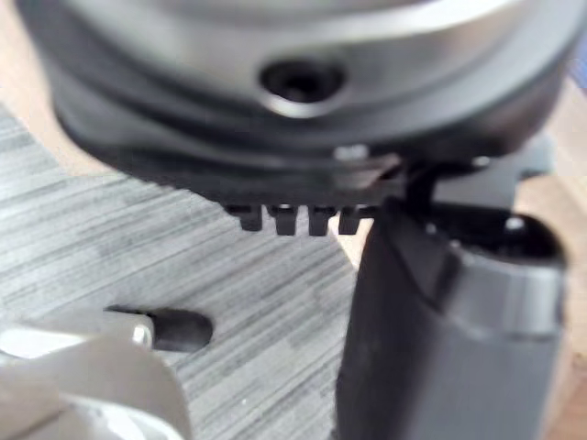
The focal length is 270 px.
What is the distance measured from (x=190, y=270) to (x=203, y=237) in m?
0.073

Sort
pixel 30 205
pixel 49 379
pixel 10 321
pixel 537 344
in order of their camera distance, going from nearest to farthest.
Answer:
pixel 537 344 < pixel 49 379 < pixel 10 321 < pixel 30 205

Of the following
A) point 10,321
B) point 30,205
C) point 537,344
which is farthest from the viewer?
point 30,205

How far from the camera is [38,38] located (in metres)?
0.041

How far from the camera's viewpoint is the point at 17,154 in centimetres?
52.0

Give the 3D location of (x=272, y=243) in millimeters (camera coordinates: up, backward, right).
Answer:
(-11, -614, -73)

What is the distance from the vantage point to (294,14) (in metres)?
0.039

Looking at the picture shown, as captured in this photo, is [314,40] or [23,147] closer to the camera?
[314,40]

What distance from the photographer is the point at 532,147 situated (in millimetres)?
65

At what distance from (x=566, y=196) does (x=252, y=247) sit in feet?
1.651

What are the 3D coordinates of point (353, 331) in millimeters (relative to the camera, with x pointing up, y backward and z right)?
(-21, -61, 11)

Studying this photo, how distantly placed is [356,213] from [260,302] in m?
0.497

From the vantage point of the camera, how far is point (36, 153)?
1.738 ft

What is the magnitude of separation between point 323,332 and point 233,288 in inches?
8.46

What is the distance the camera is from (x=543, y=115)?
5.2cm

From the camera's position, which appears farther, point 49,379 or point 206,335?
point 206,335

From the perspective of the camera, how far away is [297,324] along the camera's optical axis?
0.582m

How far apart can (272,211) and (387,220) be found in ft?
0.273

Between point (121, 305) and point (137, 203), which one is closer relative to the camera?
point (121, 305)

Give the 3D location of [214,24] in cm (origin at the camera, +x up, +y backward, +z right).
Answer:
(3.0, -3.7, -1.3)

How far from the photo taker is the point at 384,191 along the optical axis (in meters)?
0.066

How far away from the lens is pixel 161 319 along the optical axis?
1.618ft

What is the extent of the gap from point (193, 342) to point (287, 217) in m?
0.460
